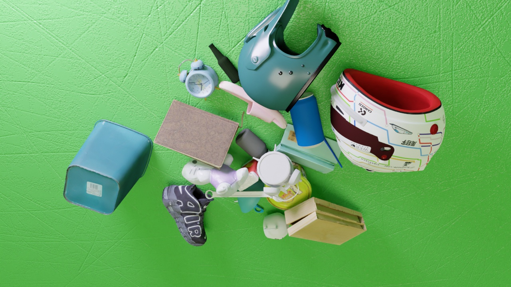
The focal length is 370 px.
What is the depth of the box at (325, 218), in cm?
116.3
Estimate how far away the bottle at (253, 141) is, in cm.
111.9
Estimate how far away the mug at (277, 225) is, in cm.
124.6
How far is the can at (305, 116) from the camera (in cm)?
103.4
